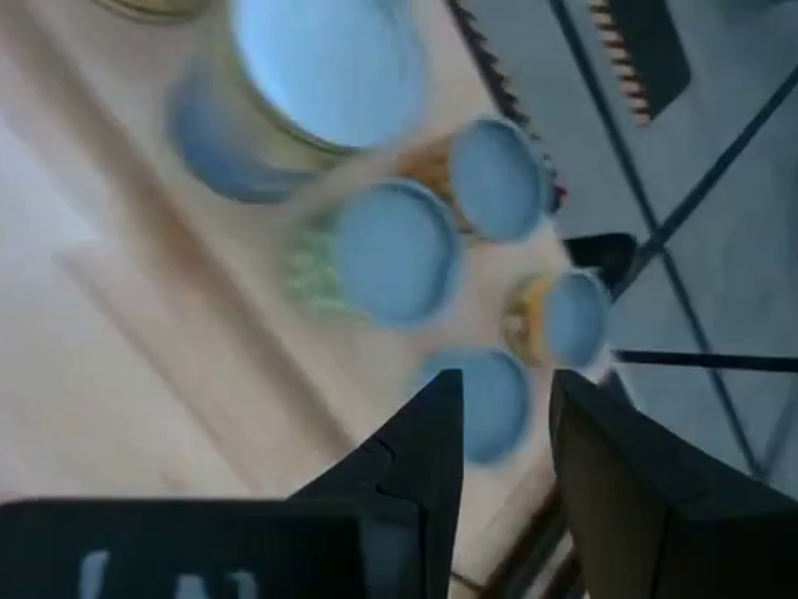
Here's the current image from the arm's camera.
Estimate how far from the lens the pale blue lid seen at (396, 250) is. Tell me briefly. The range from the camera to the pale blue lid seen at (396, 250) is 23.5cm.
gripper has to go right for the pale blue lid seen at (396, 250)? Nope
